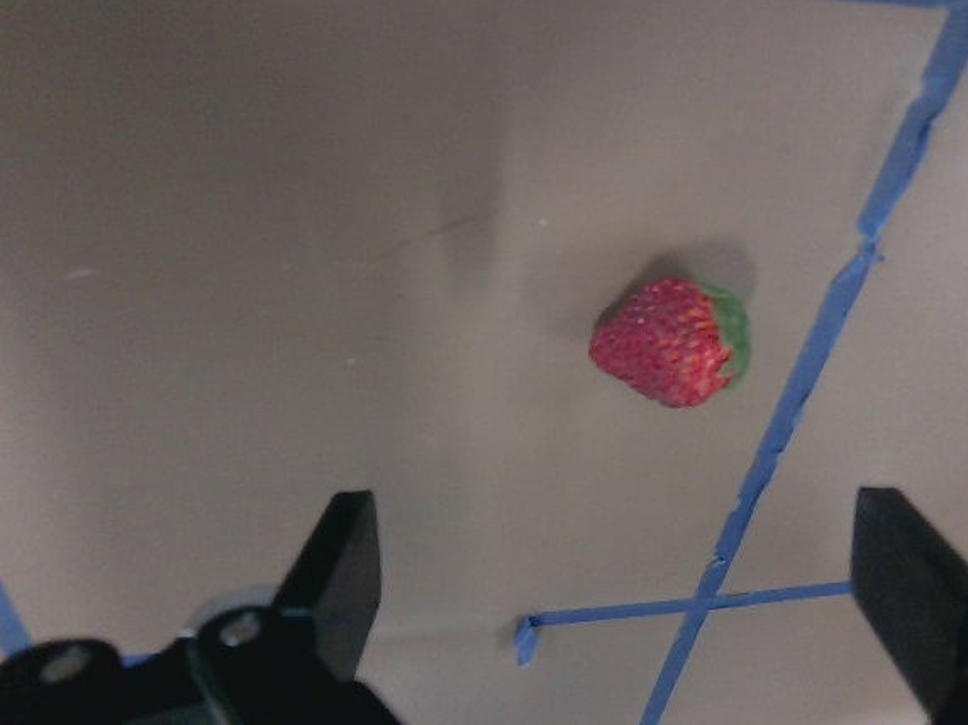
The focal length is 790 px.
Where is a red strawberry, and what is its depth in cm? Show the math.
Position in the image: (675, 343)
Opposite edges: (622, 304), (739, 376)
Size in the image = √((739 - 622)² + (376 - 304)²) = 137 px
Real size ≈ 3.3 cm
Distance from the camera = focal length · real size / size in the image = 790 · 3.3 / 137 = 19.0 cm
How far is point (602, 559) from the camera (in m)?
0.279
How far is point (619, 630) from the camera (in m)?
0.315
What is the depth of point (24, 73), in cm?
14.4
